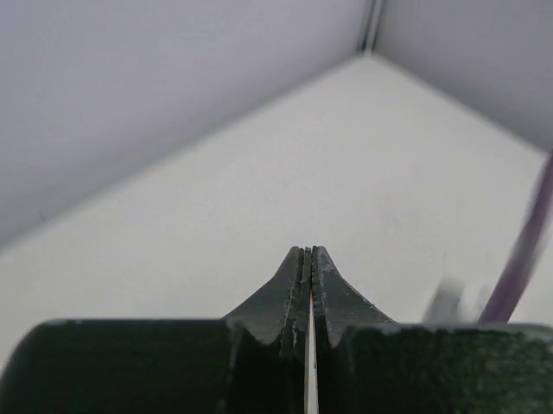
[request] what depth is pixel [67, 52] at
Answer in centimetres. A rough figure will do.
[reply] around 38 centimetres
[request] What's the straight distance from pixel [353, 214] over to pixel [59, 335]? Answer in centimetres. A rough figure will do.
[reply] around 48 centimetres
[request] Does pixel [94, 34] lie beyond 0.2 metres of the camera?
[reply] yes
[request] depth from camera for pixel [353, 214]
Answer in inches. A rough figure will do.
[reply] around 20 inches
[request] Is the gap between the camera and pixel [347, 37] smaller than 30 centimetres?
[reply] no
